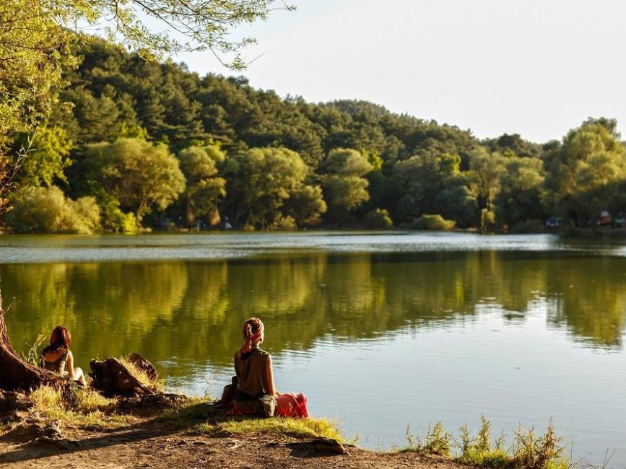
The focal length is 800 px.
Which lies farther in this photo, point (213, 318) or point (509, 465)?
point (213, 318)

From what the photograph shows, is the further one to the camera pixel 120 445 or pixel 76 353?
pixel 76 353

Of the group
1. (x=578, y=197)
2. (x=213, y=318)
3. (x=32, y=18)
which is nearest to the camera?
(x=32, y=18)

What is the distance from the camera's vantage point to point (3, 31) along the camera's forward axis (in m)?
10.7

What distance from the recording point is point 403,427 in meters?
8.71

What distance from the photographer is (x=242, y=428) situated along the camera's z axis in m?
7.14

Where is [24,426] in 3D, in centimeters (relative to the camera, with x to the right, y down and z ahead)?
(-253, 169, 699)

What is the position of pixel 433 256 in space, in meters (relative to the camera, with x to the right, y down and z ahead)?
(6.43, 1.18, 42.41)

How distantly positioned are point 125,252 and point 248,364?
3795 cm

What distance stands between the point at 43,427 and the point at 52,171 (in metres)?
69.8

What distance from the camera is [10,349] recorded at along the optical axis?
8015mm

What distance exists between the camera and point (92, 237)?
65904mm

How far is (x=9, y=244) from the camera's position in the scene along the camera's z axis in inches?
1992

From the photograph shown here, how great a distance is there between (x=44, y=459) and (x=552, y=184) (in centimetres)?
7723

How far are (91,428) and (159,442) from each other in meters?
0.81

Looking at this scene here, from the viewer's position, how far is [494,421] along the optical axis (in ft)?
29.8

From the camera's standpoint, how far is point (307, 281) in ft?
89.8

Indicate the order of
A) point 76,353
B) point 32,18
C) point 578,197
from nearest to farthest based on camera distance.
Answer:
1. point 32,18
2. point 76,353
3. point 578,197

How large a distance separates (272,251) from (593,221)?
41194mm

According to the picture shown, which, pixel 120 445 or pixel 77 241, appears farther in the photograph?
pixel 77 241

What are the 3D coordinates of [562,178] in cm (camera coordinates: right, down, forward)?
(2440, -546, 7757)

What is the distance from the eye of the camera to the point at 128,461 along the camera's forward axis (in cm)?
628

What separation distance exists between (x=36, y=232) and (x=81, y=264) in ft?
122
